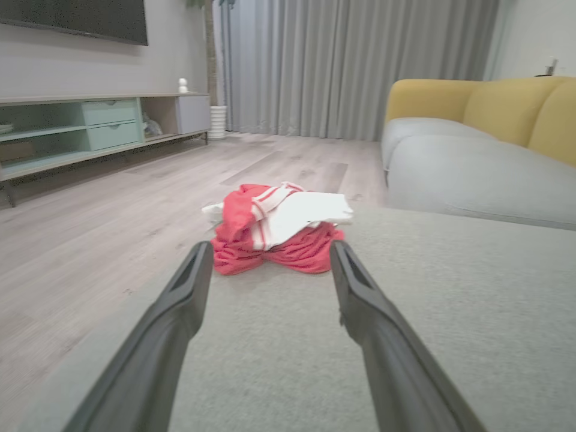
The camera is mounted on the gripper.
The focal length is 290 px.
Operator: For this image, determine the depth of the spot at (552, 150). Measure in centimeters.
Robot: Depth: 126.5 centimeters.
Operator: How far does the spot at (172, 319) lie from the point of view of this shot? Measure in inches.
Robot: Somewhere near 2.7 inches.
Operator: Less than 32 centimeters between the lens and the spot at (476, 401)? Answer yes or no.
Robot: Yes
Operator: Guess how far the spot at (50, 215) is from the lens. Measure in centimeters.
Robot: Around 130.1 centimeters.
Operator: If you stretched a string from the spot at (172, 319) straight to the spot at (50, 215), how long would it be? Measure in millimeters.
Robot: Looks like 1650 millimeters.
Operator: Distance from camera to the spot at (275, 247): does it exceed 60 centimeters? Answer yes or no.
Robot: No
